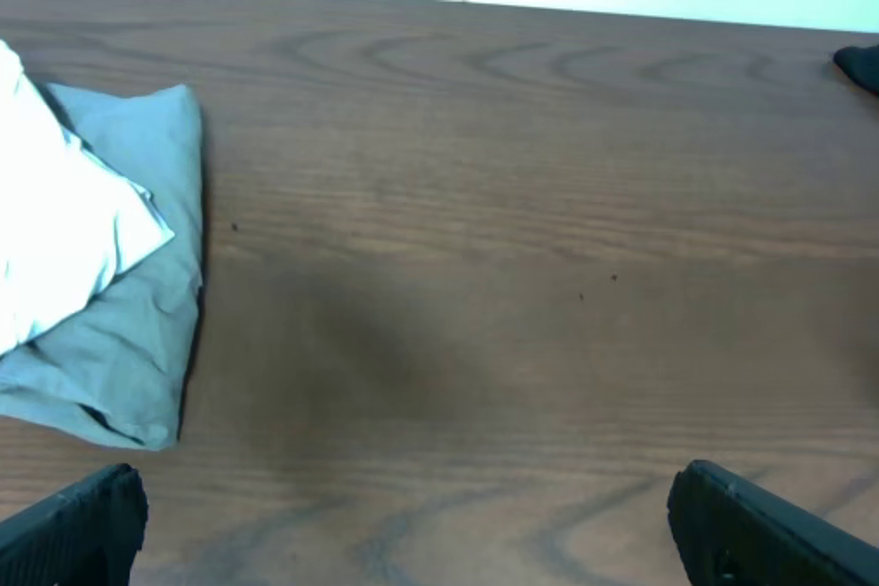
Give the straight-line distance between the white cloth at pixel x=0, y=223 and the tool tip.

Around 34.7 cm

